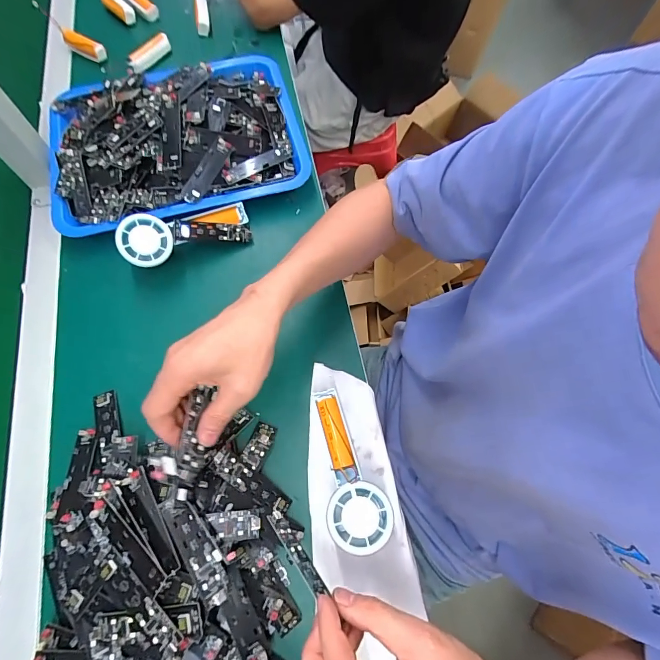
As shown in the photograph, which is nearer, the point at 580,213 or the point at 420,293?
the point at 580,213

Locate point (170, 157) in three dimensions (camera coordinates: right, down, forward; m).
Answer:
(-0.191, -0.208, 0.457)

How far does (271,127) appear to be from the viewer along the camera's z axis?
523 mm

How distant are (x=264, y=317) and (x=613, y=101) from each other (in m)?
0.272

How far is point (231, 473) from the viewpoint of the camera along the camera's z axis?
1.186ft

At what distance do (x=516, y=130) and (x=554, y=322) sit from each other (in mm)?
146

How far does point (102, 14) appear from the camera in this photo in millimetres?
669

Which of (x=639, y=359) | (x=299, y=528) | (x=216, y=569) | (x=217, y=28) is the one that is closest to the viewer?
(x=639, y=359)

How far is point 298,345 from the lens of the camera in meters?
0.438

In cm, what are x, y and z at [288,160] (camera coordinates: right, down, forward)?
(-5.5, -22.5, 50.1)

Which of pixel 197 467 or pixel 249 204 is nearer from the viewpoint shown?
pixel 197 467

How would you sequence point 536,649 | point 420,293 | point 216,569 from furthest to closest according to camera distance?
1. point 536,649
2. point 420,293
3. point 216,569

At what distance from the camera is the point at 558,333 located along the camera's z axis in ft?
0.810

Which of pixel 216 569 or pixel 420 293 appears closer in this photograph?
pixel 216 569

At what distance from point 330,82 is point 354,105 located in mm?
77

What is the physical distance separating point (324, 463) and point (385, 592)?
0.130m

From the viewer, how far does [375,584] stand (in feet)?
1.180

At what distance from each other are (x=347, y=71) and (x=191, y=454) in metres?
0.826

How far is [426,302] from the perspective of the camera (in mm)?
523

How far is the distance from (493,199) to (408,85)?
2.481ft

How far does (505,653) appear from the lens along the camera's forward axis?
3.398 feet

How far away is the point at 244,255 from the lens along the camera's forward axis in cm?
50.2

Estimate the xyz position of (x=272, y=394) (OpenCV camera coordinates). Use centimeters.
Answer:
(-6.3, 7.1, 41.7)
